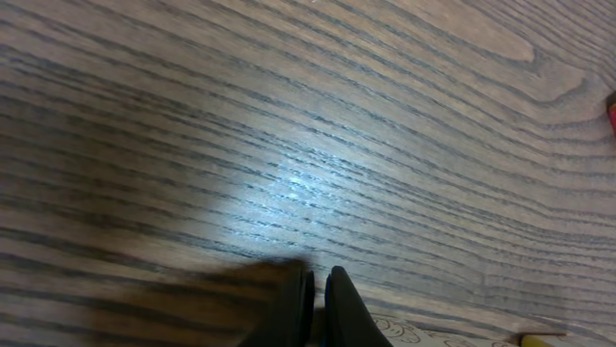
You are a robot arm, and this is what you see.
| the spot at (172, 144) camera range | 9.4 cm |
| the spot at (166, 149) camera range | 9.3 cm |
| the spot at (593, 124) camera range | 15.8 cm |
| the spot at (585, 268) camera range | 15.2 cm |
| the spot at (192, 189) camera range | 9.5 cm |
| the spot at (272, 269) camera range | 10.2 cm |
